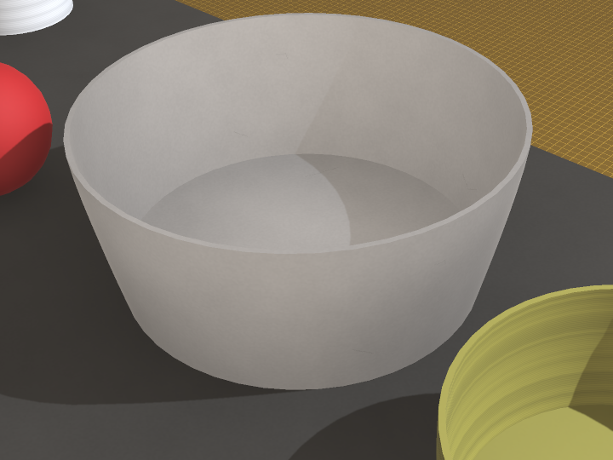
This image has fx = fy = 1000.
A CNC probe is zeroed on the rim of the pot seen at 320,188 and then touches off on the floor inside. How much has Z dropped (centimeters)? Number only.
4.3
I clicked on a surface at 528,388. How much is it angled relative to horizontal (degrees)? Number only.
80
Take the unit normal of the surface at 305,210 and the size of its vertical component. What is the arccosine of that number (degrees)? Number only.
0
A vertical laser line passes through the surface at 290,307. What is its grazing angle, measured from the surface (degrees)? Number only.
10
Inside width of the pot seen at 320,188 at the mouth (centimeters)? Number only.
11.1
